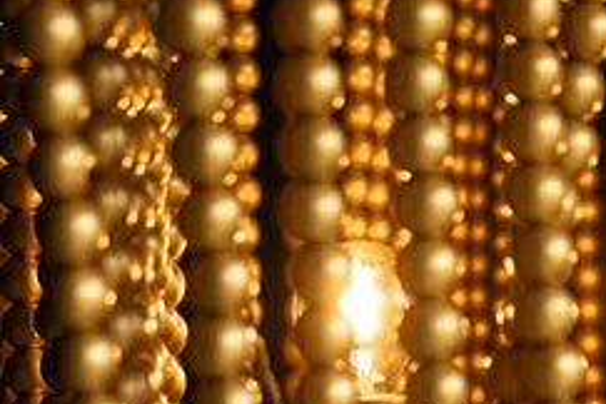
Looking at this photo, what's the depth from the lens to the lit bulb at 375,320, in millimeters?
Roughly 964 mm
